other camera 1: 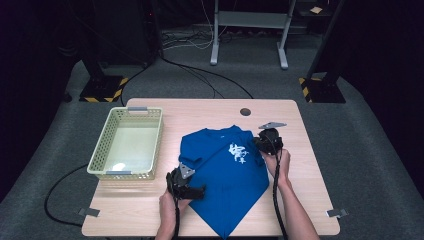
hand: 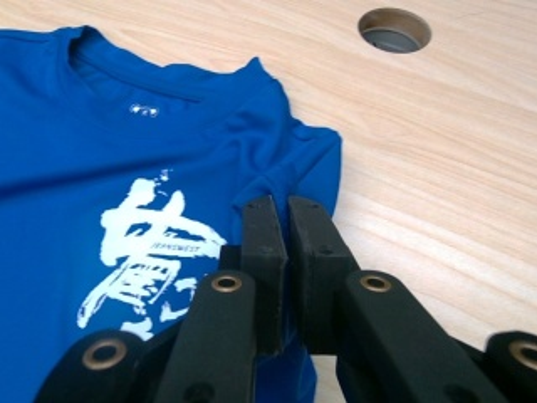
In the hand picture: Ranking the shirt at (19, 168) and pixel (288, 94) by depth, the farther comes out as pixel (288, 94).
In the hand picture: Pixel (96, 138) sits 0.201 metres from the camera.
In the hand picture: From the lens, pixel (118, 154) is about 0.194 metres away.
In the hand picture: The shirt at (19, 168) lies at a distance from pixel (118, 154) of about 0.055 metres.
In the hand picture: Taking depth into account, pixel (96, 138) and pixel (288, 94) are 0.116 metres apart.
